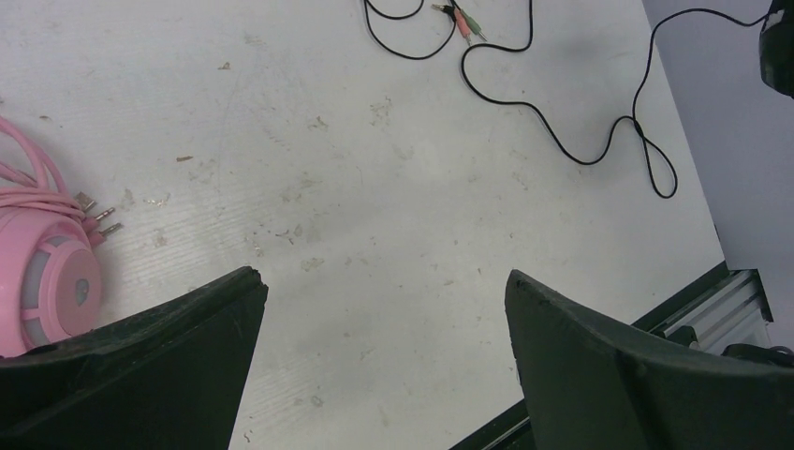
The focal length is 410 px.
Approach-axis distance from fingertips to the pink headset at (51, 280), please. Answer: 3.6 centimeters
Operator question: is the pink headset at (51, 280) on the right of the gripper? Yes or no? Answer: no
